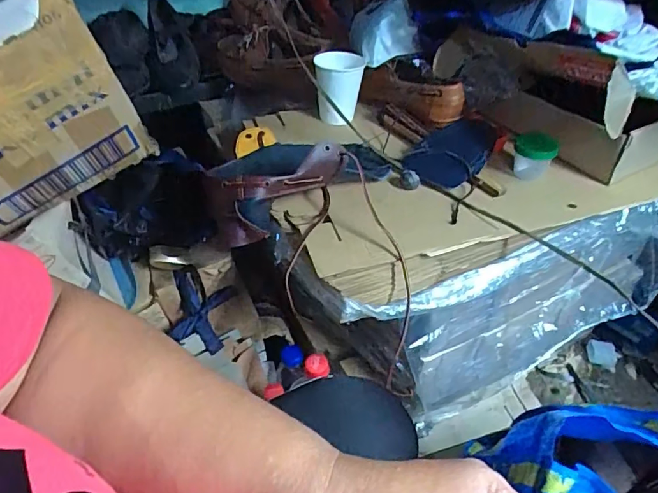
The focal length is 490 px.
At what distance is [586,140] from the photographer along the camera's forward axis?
0.582 meters

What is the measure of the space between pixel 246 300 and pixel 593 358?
0.693 m

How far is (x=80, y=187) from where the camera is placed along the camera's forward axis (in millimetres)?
538

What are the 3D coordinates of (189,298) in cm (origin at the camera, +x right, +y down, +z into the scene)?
(-18.0, 6.7, 62.9)

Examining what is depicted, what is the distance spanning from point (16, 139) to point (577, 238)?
23.84 inches

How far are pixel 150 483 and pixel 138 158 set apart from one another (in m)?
0.416

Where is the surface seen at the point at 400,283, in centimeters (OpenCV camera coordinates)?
(7.7, 3.9, 52.2)

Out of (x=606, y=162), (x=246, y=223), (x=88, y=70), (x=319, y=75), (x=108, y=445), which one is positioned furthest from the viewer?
(x=319, y=75)

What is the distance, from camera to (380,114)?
724 mm

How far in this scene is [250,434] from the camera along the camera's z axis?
234mm

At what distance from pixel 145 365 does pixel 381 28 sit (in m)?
0.594

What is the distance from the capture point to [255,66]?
2.686ft

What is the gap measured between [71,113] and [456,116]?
47.5 centimetres

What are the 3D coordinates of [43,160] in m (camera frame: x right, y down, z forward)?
(-0.281, -0.085, 0.480)

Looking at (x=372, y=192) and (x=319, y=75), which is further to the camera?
(x=319, y=75)

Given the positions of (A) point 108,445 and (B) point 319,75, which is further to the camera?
(B) point 319,75

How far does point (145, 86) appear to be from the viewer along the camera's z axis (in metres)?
0.918

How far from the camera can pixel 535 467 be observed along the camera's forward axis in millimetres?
424

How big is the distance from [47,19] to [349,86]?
0.412m

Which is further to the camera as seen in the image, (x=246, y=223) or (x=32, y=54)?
(x=246, y=223)

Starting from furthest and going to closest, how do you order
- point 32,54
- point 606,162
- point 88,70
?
point 606,162 → point 88,70 → point 32,54

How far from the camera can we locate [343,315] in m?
0.509

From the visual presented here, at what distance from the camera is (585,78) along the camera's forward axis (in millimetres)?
555
